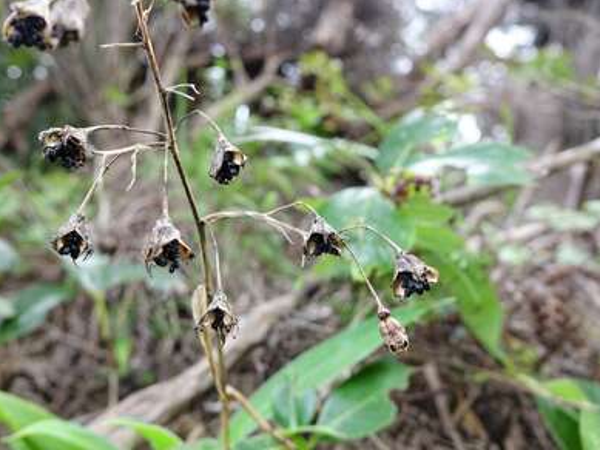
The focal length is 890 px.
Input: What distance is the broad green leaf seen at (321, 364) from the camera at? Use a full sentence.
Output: The broad green leaf seen at (321, 364) is at a depth of 0.238 m.
